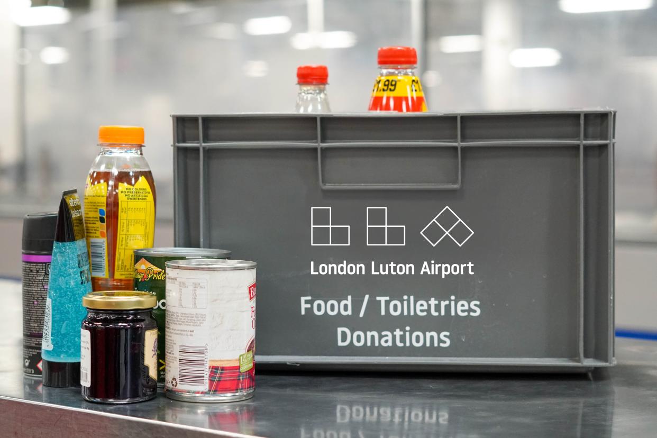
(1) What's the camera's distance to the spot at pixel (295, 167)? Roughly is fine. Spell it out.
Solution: one hundred seven centimetres
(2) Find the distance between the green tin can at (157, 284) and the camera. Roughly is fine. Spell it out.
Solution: ninety-nine centimetres
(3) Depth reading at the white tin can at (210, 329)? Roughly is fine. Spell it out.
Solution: ninety-five centimetres
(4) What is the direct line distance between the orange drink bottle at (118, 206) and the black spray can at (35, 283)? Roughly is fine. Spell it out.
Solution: eleven centimetres
